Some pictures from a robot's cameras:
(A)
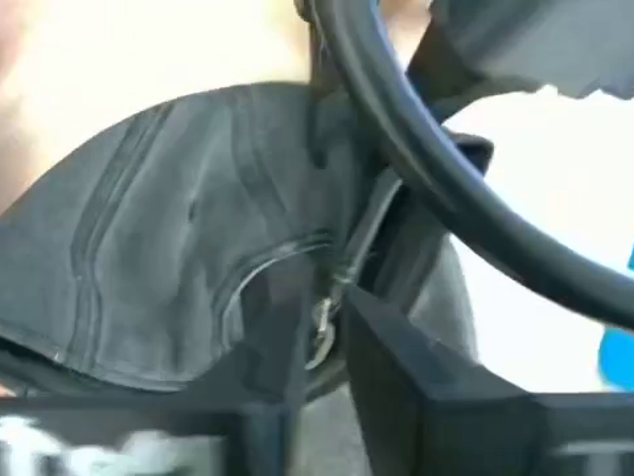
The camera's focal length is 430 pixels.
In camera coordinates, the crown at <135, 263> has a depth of 7.2 inches.
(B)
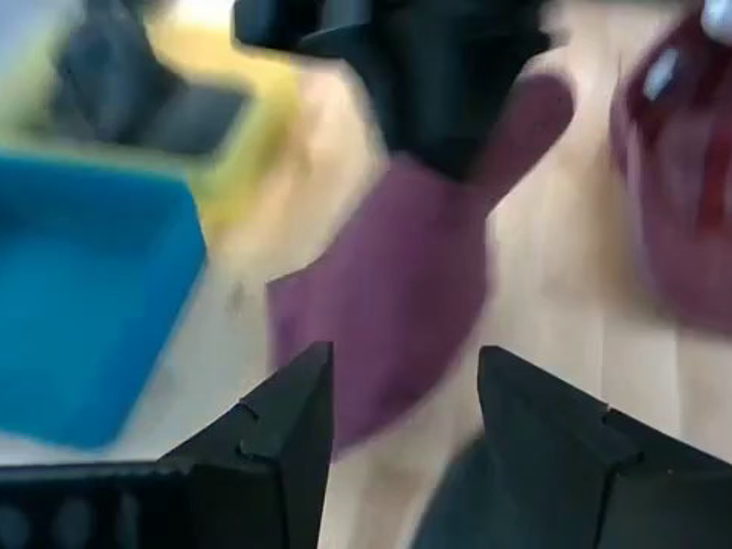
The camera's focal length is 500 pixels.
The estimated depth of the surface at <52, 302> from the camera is 14.7 inches.
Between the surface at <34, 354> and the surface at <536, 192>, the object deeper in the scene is the surface at <536, 192>.
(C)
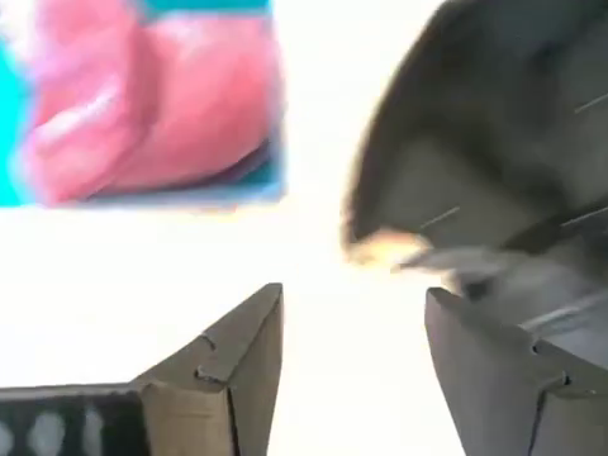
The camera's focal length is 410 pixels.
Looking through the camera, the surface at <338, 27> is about 13.9 inches away.
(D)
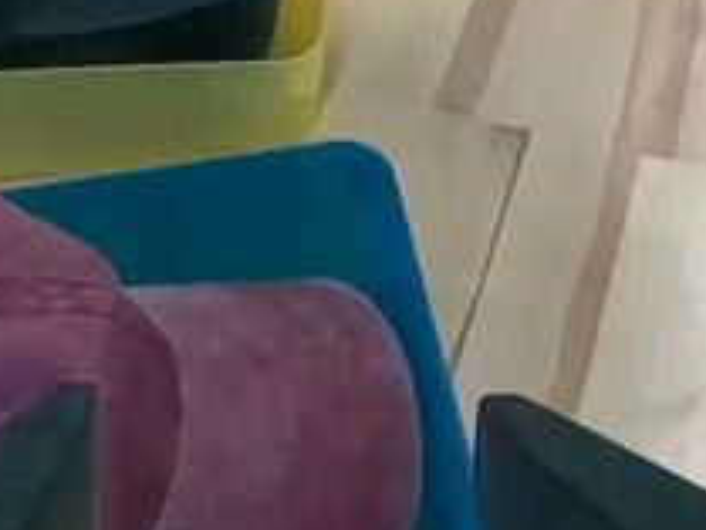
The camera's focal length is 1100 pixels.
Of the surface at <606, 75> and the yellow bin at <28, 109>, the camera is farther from the surface at <606, 75>.
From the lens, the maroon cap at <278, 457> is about 12.1 inches away.
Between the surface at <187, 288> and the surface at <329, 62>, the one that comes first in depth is the surface at <187, 288>.
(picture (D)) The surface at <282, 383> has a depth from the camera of 12.6 inches.
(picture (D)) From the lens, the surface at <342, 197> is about 14.7 inches away.
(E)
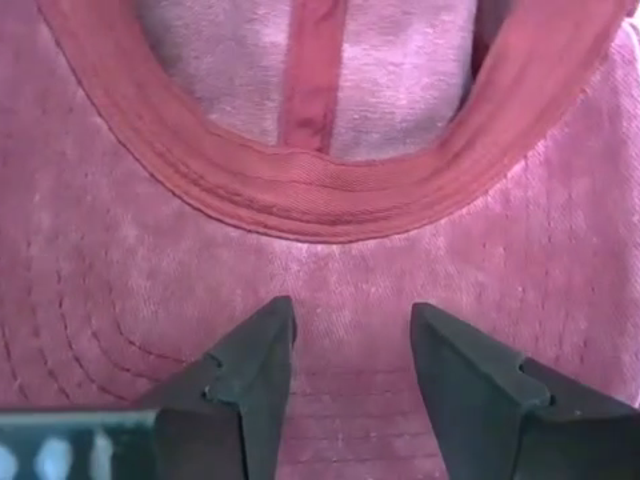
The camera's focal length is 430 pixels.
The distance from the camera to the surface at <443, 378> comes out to 3.4 inches.
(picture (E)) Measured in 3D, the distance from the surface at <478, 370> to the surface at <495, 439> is 0.4 inches.
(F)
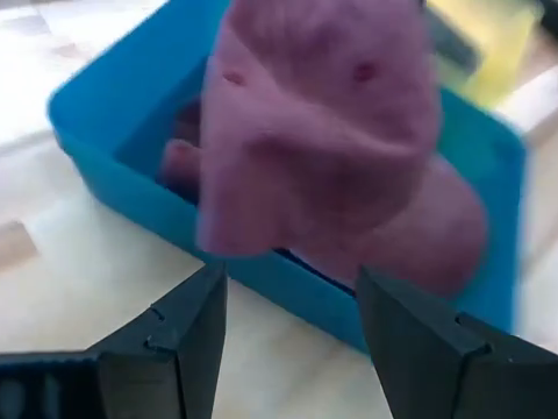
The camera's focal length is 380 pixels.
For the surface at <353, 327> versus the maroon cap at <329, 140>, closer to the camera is the maroon cap at <329, 140>.
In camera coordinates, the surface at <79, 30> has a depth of 10.8 inches.
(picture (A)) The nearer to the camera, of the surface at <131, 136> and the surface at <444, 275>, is the surface at <131, 136>.
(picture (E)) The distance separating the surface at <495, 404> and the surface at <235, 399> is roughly 1.6 inches.
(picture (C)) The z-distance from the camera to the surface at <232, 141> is 12.1 inches.
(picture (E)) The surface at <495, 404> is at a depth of 2.7 inches.
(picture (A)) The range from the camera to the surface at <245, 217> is 7.8 inches.
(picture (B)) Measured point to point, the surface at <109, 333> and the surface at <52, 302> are 2.4 inches apart.
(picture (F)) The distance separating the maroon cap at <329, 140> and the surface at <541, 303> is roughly 10.0 inches.
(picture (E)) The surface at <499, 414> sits 2.6 inches from the camera.
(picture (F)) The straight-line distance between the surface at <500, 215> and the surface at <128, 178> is 8.7 inches.
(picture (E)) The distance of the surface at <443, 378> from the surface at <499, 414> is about 0.8 inches.
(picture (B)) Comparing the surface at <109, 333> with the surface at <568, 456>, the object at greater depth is the surface at <109, 333>.
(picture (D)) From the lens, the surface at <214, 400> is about 12.2 inches away.
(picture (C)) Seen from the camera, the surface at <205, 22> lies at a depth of 12.5 inches.
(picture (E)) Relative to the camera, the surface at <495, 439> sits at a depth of 2.7 inches.
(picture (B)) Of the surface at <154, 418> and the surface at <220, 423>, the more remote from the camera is the surface at <154, 418>.
